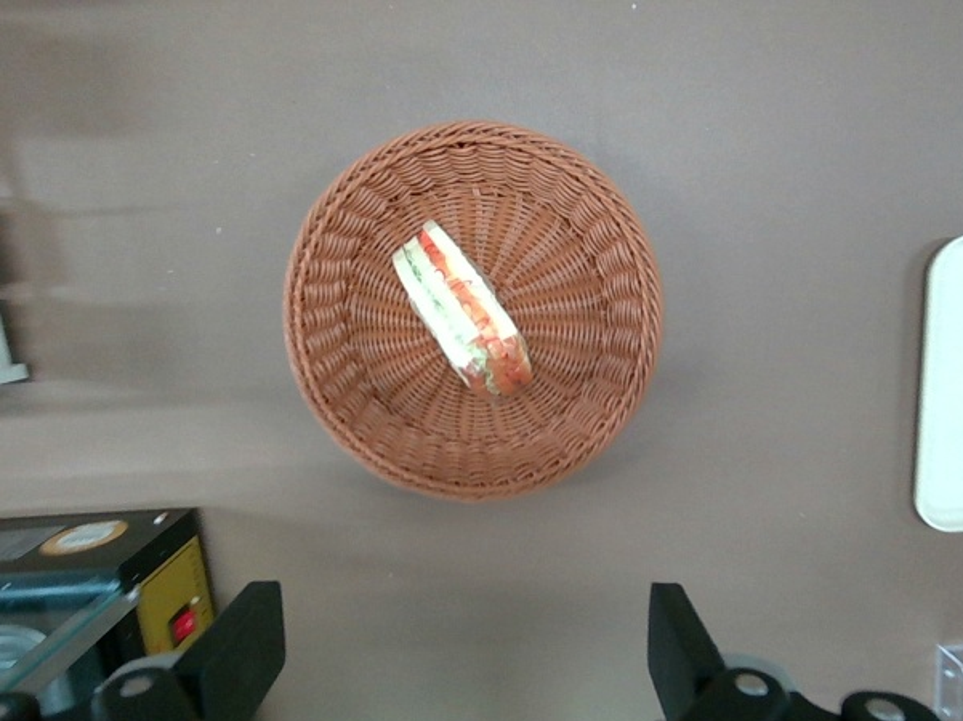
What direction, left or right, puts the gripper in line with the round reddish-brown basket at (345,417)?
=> Left.
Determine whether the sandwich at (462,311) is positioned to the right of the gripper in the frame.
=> Nope.
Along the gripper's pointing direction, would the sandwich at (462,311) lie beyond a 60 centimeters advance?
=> Nope.
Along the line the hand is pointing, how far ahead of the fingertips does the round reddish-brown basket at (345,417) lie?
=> 34.4 centimeters.
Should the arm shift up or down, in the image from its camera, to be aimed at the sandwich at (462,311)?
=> Up.
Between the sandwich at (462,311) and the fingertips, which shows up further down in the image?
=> The fingertips.
